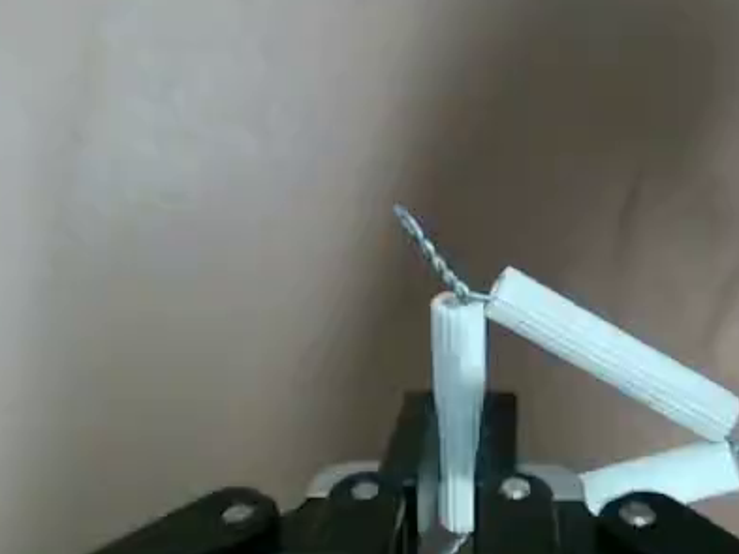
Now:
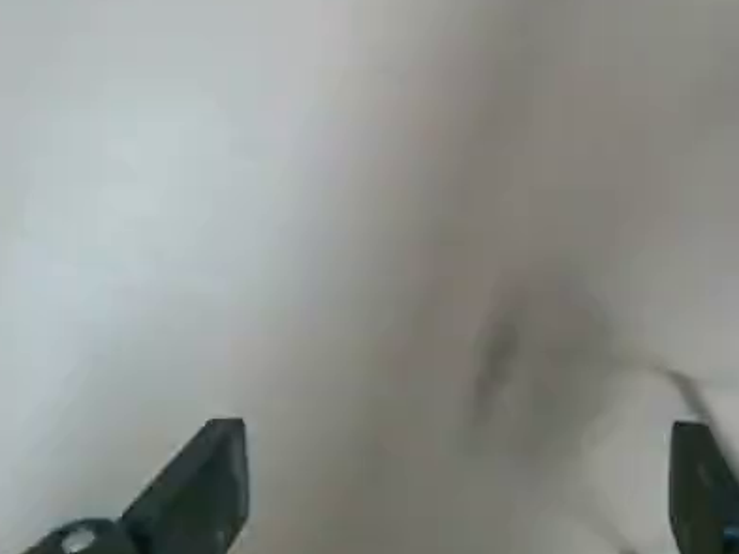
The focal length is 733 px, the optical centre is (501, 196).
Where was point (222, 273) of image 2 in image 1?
[304, 144]
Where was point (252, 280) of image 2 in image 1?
[338, 152]
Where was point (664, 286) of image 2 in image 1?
out of view
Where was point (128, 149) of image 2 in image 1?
[187, 5]
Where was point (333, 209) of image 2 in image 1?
[425, 68]
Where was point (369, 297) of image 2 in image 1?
[468, 167]
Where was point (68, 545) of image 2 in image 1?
on the gripper
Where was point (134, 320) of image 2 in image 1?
[210, 199]
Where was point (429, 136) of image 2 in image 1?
out of view
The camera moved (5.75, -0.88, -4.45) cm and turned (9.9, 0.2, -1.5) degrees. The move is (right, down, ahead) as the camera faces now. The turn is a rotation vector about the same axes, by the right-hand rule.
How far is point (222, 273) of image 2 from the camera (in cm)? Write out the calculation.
Same point in image 1: (304, 144)
Lens distortion: small
Without the rotation = (304, 144) rotated by (-9.9, -0.2, 1.5) degrees = (301, 266)
Shift in x = 301 − 222 = 79 px
Pixels from centre = 301 − 501 = -200 px
Depth = (focal length × move right − pixels from centre × move ahead) / shift = (733 × 5.75 − (-200) × (-4.45)) / 79 = (4214.75 − 890) / 79 = 3324.75 / 79 = 42.1 cm
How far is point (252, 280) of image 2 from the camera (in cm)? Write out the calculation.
Same point in image 1: (338, 152)
Lens distortion: small
Without the rotation = (338, 152) rotated by (-9.9, -0.2, 1.5) degrees = (334, 275)
Shift in x = 334 − 252 = 82 px
Pixels from centre = 334 − 501 = -167 px
Depth = (focal length × move right − pixels from centre × move ahead) / shift = (733 × 5.75 − (-167) × (-4.45)) / 82 = (4214.75 − 743.15) / 82 = 3471.6 / 82 = 42.3 cm
